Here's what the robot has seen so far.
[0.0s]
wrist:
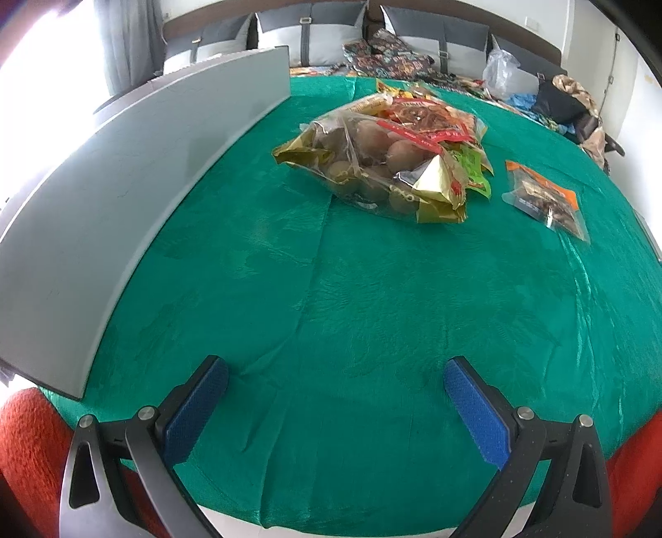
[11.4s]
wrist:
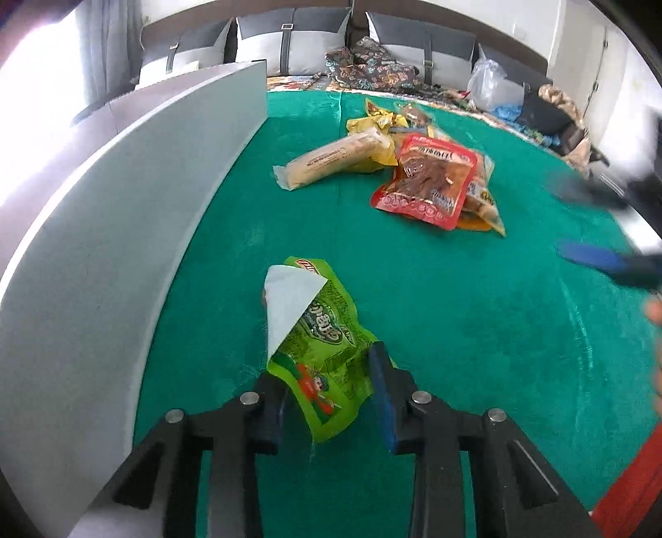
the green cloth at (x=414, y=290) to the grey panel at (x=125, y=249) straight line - 16.8 centimeters
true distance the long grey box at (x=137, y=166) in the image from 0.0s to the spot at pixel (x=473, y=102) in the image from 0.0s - 62.2 centimeters
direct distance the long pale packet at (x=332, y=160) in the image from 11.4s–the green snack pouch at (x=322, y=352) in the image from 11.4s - 16.3 centimeters
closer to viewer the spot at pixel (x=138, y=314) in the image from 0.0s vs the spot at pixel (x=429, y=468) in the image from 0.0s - the spot at pixel (x=429, y=468) in the image from 0.0s
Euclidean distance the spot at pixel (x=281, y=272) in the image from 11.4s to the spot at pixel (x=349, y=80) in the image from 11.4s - 95.2 centimeters
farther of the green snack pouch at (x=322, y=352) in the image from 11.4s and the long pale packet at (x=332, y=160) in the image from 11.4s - the long pale packet
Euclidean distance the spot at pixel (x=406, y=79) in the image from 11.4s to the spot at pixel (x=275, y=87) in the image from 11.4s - 48.8 centimeters
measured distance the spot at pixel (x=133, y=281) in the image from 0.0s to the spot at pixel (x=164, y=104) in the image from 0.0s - 13.1 centimeters
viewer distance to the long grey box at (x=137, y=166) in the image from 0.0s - 11.9 centimeters
